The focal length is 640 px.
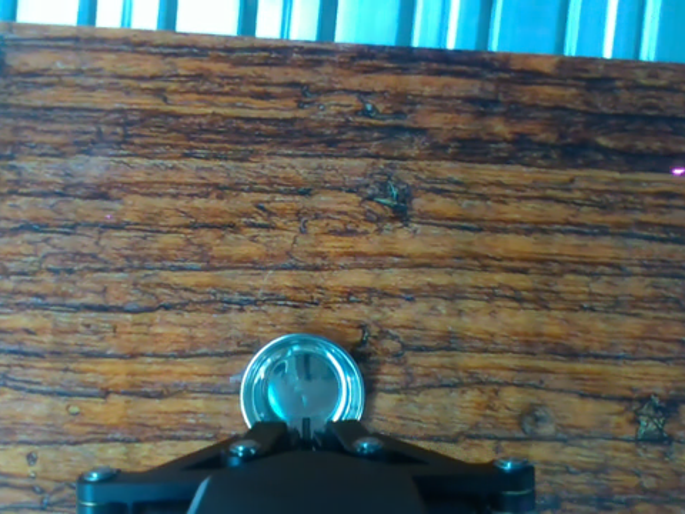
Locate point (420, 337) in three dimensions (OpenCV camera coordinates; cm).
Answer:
(4.0, 4.2, 33.8)

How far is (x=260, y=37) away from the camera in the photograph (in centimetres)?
32.6

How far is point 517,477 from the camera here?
4.66 inches

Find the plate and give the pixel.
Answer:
(303, 384)

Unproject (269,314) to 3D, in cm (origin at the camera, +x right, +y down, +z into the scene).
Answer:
(-3.8, 3.0, 33.3)

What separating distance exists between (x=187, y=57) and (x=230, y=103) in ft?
0.10

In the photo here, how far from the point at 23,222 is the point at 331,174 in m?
0.16

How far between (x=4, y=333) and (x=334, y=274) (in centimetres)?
17.2

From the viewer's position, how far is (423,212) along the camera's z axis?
335 mm

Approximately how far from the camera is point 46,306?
327mm

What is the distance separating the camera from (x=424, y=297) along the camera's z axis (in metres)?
0.34

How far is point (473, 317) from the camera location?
0.34 meters

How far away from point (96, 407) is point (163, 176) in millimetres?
124

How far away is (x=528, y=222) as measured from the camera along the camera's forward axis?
13.30 inches

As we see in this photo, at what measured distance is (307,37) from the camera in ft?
1.08
